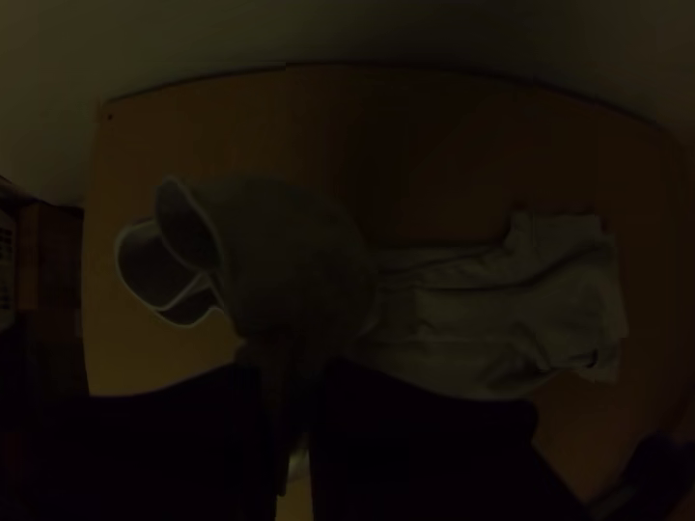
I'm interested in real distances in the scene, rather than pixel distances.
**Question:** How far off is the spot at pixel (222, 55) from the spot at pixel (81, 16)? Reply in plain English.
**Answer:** About 184 mm, straight-line.

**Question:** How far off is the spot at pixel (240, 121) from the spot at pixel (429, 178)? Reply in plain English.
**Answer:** About 220 mm, straight-line.

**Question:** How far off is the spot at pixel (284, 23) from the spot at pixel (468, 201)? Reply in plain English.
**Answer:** About 287 mm, straight-line.

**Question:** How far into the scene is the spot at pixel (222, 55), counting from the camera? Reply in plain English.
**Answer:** Roughly 328 mm.

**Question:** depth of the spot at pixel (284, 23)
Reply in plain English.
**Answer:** Close to 300 mm.

